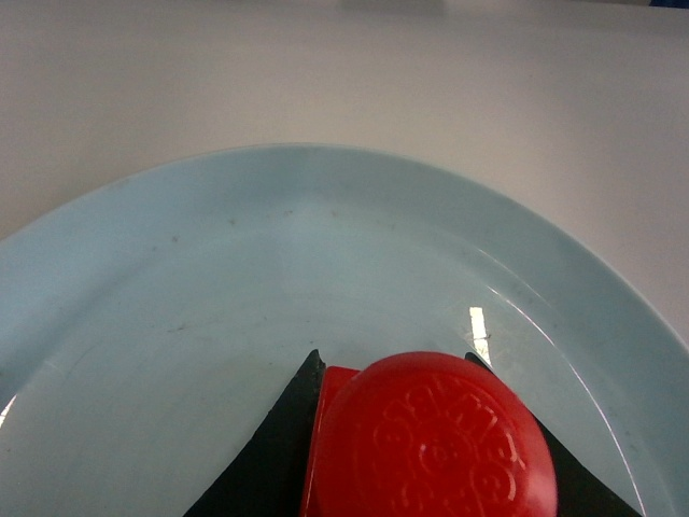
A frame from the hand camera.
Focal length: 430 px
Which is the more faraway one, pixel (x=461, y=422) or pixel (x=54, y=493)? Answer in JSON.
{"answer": "pixel (x=54, y=493)"}

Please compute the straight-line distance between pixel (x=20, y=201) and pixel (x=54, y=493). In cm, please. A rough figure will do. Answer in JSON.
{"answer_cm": 10}

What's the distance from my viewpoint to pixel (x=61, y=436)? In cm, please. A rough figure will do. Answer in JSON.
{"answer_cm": 10}

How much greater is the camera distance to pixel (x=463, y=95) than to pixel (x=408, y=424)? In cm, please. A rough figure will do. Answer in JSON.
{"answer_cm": 13}

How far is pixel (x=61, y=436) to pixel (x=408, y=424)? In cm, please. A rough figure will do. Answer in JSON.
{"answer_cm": 9}

